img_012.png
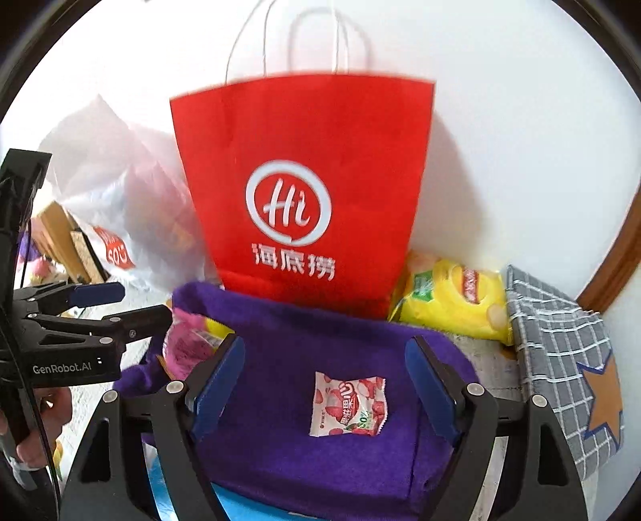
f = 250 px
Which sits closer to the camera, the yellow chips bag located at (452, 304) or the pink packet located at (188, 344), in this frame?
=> the pink packet
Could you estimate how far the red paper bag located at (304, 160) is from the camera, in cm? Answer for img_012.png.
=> 17.9 cm
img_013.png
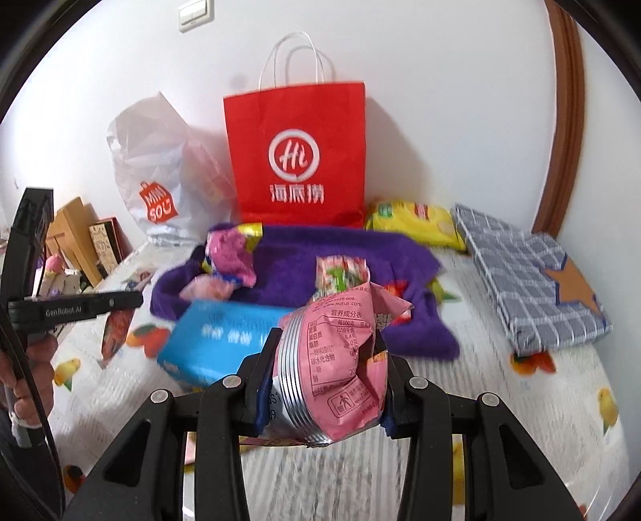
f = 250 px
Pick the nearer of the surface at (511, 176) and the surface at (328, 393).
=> the surface at (328, 393)
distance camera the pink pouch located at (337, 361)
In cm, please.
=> 7.8 cm
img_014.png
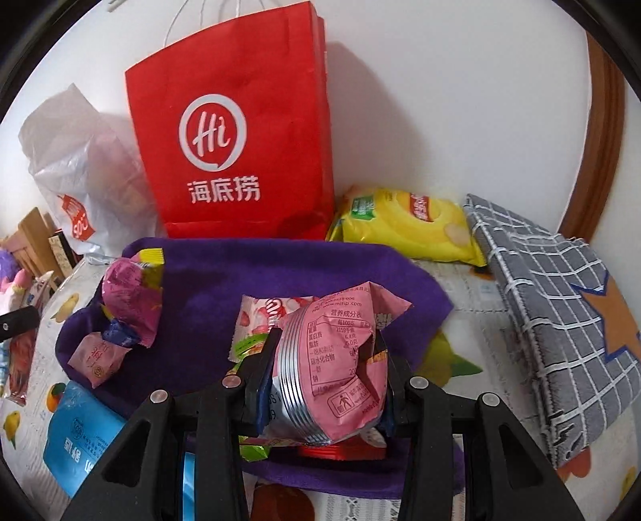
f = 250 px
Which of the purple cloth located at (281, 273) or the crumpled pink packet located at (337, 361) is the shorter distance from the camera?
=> the crumpled pink packet
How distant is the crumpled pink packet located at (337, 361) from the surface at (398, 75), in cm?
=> 32.2 cm
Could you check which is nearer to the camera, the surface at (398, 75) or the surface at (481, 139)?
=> the surface at (398, 75)
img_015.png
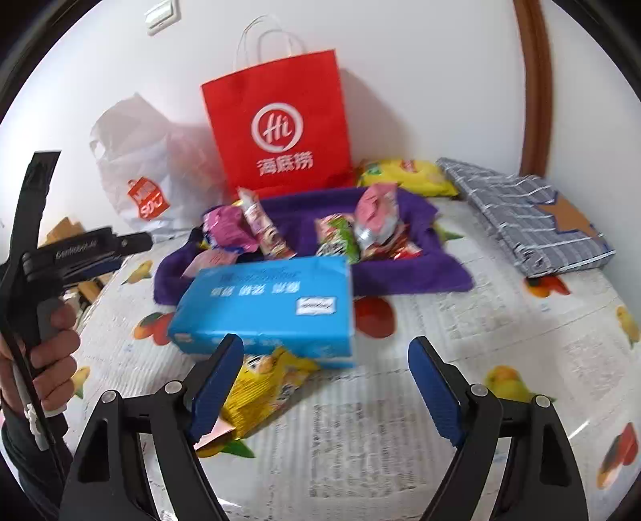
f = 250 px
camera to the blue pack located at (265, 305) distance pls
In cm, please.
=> 17.8 cm
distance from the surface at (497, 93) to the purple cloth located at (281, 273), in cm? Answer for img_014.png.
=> 37.6 cm
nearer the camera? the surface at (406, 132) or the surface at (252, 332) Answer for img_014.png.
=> the surface at (252, 332)
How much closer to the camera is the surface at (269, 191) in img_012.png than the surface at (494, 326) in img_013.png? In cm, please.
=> 4.8 cm
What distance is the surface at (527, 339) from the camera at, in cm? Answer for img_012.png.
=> 21.4 cm
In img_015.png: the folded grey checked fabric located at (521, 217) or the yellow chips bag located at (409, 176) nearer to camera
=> the folded grey checked fabric
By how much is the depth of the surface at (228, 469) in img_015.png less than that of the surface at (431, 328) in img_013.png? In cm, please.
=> 10.1 cm
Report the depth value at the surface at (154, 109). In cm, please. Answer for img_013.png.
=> 28.1 cm
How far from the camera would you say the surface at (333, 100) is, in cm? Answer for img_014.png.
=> 25.7 cm
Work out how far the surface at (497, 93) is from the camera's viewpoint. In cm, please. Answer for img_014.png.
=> 20.6 cm
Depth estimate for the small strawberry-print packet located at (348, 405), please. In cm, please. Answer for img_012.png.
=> 20.7 cm
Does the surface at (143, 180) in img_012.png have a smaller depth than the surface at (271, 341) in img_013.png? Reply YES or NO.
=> NO
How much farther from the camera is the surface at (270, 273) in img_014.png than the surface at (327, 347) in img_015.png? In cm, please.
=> 9.2 cm
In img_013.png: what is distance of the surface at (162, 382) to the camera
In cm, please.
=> 21.0 cm
